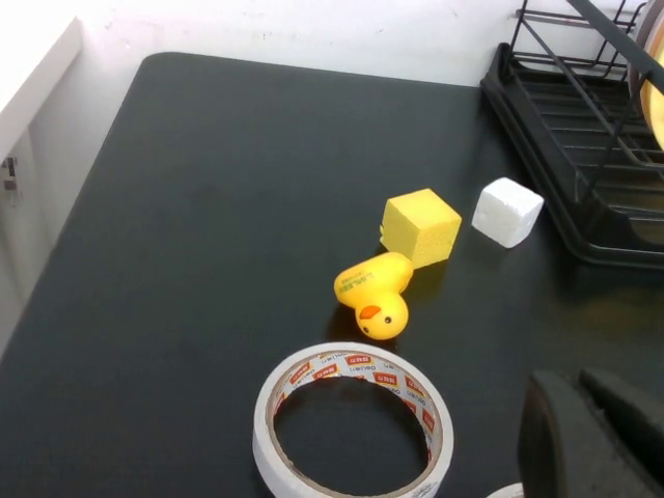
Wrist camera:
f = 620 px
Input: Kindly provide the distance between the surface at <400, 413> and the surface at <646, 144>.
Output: It's about 38 centimetres.
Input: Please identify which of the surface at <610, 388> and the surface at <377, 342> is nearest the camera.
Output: It's the surface at <610, 388>.
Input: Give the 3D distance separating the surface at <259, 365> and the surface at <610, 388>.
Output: Estimated: 24 centimetres.
